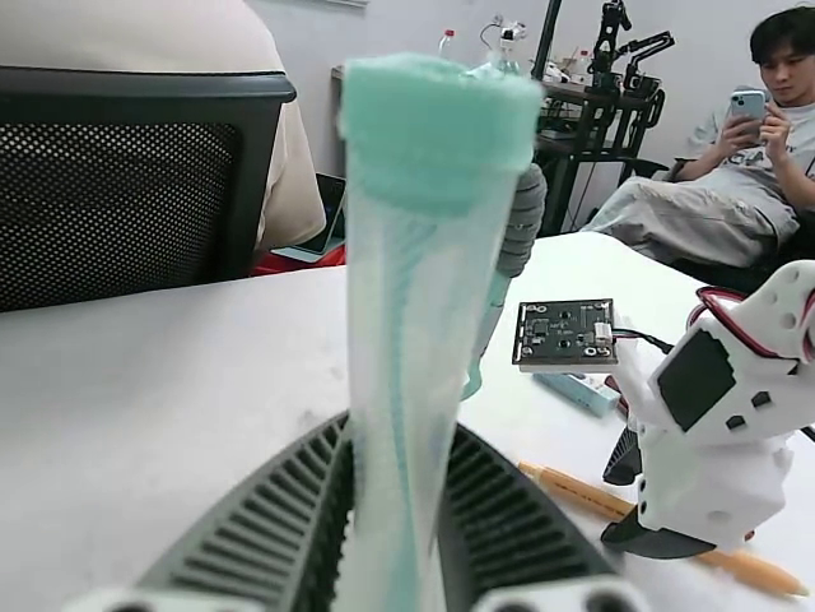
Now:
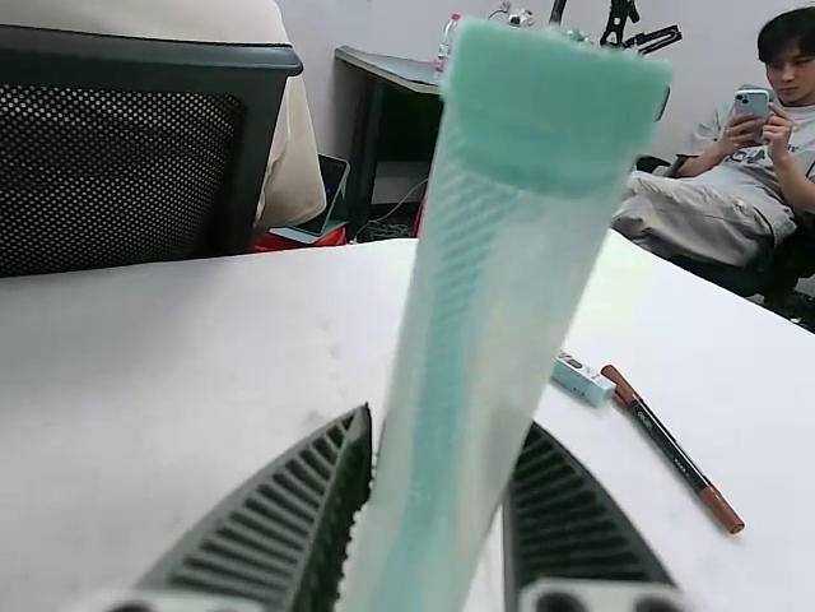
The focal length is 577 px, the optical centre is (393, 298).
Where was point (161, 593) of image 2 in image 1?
on the gripper
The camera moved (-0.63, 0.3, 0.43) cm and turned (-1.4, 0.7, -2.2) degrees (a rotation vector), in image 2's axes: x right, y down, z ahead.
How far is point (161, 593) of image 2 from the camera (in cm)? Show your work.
Same point in image 1: it moves with the camera, so can't triangulate
Depth ≈ 8.1 cm
